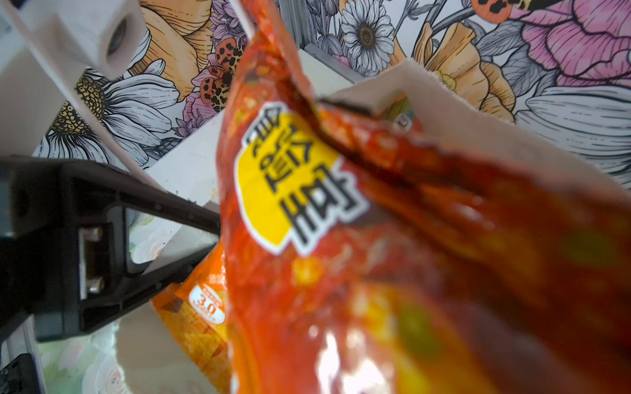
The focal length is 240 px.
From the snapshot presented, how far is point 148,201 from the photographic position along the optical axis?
3.96 inches

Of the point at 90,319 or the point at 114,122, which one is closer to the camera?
the point at 90,319

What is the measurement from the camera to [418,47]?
398 millimetres

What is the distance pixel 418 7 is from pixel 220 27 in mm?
354

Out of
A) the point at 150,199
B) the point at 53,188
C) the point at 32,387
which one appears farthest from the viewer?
the point at 32,387

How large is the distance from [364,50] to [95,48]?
19.01 inches

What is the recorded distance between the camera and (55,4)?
0.08 m

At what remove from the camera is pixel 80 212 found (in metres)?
0.09

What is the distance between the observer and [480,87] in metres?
0.36

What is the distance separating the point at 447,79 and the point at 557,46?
0.13 metres

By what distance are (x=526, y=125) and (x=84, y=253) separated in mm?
466

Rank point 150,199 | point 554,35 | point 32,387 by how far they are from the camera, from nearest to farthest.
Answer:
1. point 150,199
2. point 554,35
3. point 32,387

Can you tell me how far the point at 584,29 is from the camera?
0.849 ft

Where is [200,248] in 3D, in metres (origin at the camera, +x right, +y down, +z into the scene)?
(-0.065, 0.027, 0.127)

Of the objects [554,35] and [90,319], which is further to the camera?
[554,35]

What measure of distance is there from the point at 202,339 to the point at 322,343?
0.10 m

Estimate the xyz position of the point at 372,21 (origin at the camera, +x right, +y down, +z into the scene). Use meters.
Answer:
(0.095, -0.281, 0.437)

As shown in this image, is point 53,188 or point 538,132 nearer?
point 53,188

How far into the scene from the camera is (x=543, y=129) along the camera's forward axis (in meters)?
0.33

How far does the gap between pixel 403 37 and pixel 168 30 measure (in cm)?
39.8

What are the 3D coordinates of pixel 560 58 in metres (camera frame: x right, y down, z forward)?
(0.259, -0.137, 0.282)

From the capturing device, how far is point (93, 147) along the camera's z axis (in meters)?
0.43

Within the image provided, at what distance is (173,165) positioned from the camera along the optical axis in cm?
46.5
